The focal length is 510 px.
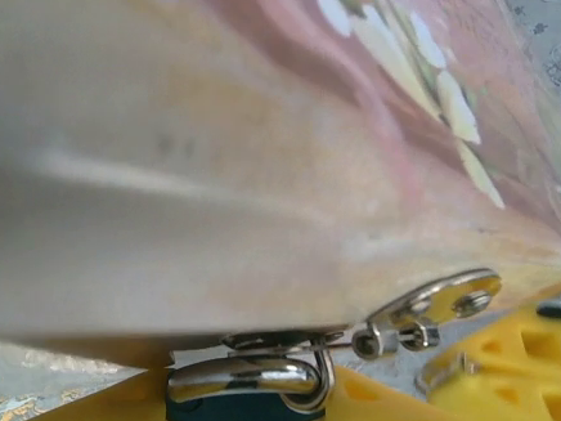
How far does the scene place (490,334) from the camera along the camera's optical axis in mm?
148

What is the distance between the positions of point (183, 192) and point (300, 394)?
4.4 cm

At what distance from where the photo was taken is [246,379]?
7.2 centimetres

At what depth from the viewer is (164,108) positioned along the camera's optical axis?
4.3 centimetres

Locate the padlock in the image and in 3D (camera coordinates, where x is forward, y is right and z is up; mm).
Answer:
(233, 413), at (80, -8, -32)

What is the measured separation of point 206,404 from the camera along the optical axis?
0.078 m

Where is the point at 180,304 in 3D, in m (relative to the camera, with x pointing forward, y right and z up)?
(0.059, -0.012, -0.011)

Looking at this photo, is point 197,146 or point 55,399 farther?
point 55,399

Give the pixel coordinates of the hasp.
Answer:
(439, 303)

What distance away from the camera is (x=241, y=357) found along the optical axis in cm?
7.5

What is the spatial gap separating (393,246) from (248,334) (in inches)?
0.97

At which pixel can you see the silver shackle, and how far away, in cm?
(250, 380), 7.2 cm

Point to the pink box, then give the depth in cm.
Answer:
[142,131], 4.3 cm

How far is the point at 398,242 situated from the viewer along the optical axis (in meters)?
0.069

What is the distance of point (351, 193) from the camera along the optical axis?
0.194 feet

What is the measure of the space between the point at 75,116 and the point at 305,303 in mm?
44

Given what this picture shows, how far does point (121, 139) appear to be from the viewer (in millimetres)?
42

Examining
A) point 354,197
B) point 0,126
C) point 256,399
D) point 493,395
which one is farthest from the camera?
point 493,395

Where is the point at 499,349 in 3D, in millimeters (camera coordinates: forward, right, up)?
(145, 60, -38)

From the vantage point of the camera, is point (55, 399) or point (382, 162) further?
point (55, 399)

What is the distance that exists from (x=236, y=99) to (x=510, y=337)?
130 mm
